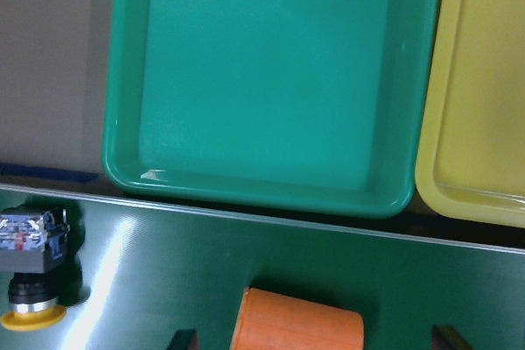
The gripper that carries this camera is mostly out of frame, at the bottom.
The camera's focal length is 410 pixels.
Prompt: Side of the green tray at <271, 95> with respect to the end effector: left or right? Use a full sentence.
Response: To center on the green tray at <271, 95>, the arm must translate left.

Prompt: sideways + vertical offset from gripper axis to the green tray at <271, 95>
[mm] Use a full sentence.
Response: To center the green tray at <271, 95> on the tool axis, the gripper moves 21 mm to the left and 118 mm up.

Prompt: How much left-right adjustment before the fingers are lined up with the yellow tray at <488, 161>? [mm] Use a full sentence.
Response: In the left-right direction, the yellow tray at <488, 161> is displaced from the claw by 166 mm to the right.

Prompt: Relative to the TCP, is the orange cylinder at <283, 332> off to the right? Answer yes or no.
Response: no

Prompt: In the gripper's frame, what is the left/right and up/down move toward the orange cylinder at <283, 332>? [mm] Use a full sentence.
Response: The alignment correction needed for the orange cylinder at <283, 332> in the end effector's frame is 11 mm to the left and 43 mm down.

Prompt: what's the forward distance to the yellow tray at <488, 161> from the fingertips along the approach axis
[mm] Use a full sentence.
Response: The axial distance from the jaws to the yellow tray at <488, 161> is 199 mm.

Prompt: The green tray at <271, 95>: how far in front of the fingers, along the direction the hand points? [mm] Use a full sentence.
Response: Projected onto the approach axis, the distance from the fingertips to the green tray at <271, 95> comes to 197 mm.

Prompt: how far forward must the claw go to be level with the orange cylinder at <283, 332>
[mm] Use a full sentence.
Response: Projected onto the approach axis, the distance from the fingertips to the orange cylinder at <283, 332> comes to 98 mm.

